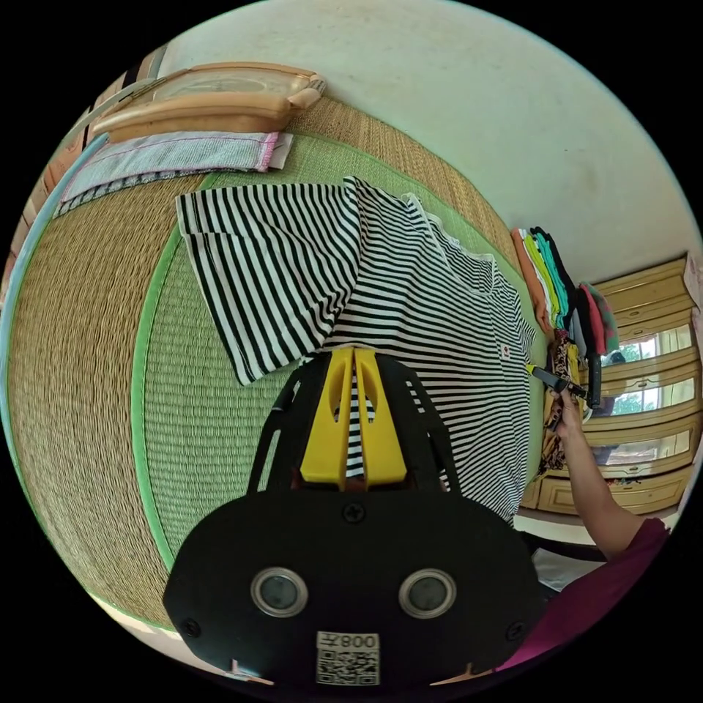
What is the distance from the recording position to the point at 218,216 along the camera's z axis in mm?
152

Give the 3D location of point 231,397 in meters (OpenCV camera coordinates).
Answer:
(-0.101, 0.033, 0.152)

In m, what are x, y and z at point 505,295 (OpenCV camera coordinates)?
(0.413, -0.168, 0.449)

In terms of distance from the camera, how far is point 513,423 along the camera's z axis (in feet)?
1.301

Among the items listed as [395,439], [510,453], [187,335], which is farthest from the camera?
[510,453]

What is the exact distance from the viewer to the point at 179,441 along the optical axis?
0.123m

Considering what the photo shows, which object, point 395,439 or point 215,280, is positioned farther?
point 215,280

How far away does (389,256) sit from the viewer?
0.250m

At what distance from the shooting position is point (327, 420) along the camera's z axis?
8.0cm

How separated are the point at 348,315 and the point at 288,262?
0.080 m

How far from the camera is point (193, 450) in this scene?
0.420 feet

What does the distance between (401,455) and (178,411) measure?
0.170 meters

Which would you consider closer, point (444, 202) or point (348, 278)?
point (348, 278)

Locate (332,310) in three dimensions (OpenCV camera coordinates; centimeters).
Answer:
(-1.9, -4.5, 19.2)

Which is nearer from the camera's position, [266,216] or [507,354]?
[266,216]

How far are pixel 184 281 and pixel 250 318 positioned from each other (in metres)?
0.074

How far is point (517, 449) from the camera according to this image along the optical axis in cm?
40.4

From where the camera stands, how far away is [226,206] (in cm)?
15.5

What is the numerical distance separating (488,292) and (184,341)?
0.533 metres

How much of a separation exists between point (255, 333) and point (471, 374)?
1.085 ft

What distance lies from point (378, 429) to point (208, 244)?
212 mm

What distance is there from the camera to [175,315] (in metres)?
0.134

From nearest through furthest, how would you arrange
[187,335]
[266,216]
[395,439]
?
[395,439] < [187,335] < [266,216]
